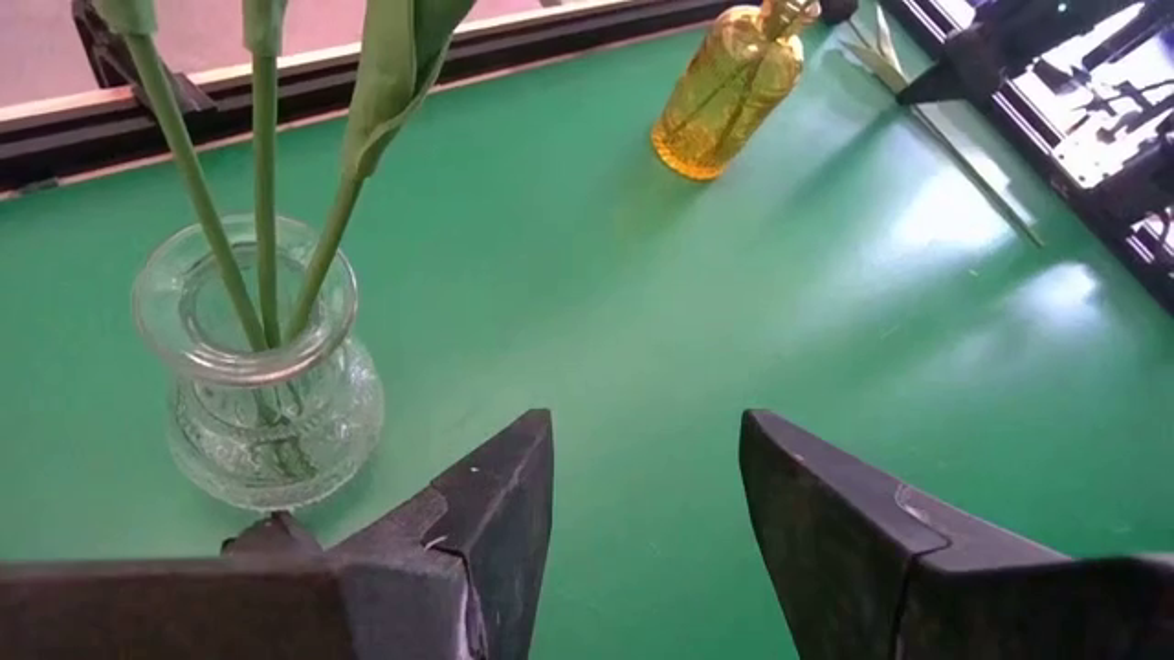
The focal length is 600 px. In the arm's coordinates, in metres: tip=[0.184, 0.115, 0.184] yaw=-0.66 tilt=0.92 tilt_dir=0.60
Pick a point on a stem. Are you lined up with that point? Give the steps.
Stem: pixel (140, 44)
Going straight down, the gripper lands at: (457, 574)
Gap right in the picture ~ -0.100 m
Gap up in the picture ~ 0.062 m
Picture right, in the arm's axes = (cos(yaw), sin(yaw)) = (cos(-0.66), sin(-0.66)) = (0.790, -0.613)
Picture up, in the arm's axes = (-sin(yaw), cos(yaw)) = (0.613, 0.790)
Move = gap right * picture right + gap up * picture up = -0.100 * (0.790, -0.613) + 0.062 * (0.613, 0.790) = (-0.041, 0.110) m
Target = tip + move = (0.184, 0.115) + (-0.041, 0.110) = (0.143, 0.225) m
Length of the move = sqrt((-0.041)**2 + 0.110**2) = 0.117 m
Lined up (within 0.02 m)? 0.117 >= 0.02, so no
